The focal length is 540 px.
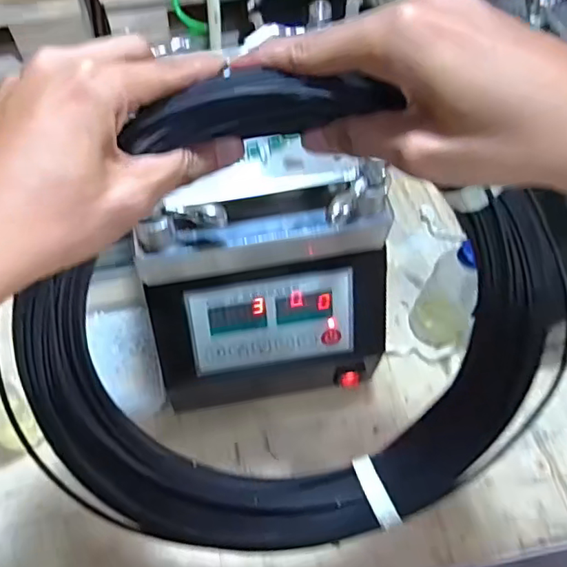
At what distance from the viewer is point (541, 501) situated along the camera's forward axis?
0.579 meters

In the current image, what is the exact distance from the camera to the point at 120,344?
635mm

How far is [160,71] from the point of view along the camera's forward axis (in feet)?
0.793

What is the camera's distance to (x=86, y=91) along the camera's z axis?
0.700 feet

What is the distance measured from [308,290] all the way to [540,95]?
1.010ft

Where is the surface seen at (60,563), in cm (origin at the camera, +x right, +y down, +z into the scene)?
(-22.6, 28.1, 52.5)

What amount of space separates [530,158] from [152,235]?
287mm

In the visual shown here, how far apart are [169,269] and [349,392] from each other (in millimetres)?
275

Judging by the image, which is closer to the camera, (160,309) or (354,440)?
(160,309)

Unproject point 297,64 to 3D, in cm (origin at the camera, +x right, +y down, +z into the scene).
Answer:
(0.5, -9.8, 24.5)

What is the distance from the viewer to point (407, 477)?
0.370m

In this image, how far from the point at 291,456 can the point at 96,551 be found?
220mm

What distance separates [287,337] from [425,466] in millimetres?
187

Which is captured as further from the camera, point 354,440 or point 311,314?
point 354,440

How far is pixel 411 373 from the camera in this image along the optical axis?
640 millimetres

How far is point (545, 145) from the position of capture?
0.214 meters

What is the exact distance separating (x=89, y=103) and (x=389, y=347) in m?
0.508

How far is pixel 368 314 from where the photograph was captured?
522 millimetres

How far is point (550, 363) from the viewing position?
0.652 m

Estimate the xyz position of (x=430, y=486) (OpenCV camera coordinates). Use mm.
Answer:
(93, 132, 363)
